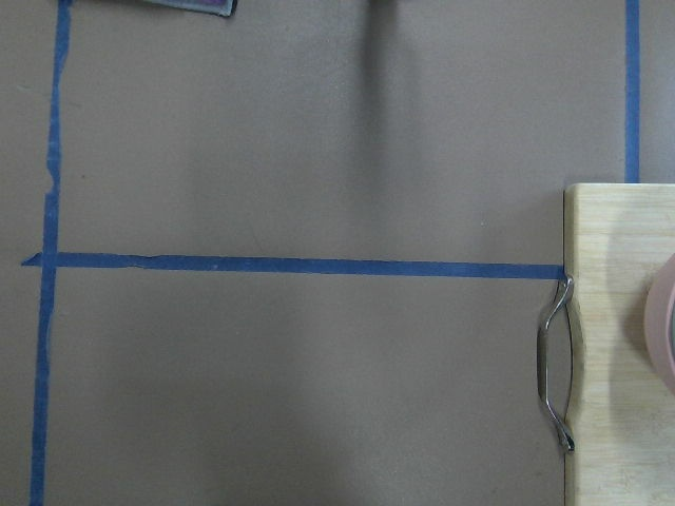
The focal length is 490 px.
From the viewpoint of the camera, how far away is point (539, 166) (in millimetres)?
339

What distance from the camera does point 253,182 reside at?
0.336 metres

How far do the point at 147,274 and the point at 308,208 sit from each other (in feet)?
0.390

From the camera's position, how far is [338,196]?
336 millimetres

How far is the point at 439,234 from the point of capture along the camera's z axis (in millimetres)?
336

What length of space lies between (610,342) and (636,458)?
7.8 cm

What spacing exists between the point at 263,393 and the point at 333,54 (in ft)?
0.785

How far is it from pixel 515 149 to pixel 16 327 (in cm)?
36.3

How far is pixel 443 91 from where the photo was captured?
1.115 ft

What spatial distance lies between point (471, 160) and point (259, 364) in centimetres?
20.2

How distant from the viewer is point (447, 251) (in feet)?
1.103

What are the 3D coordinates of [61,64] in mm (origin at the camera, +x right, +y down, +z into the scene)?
(-192, -129, 337)

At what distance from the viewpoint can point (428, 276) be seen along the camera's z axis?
336mm

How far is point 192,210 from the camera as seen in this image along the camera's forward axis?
1.098 feet

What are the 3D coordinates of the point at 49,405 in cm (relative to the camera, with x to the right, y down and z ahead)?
(-19.6, 10.4, 32.9)

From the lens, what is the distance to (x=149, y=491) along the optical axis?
328mm

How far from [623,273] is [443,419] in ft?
0.503

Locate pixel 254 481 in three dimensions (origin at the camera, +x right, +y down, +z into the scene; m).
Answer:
(-0.057, 0.155, 0.329)
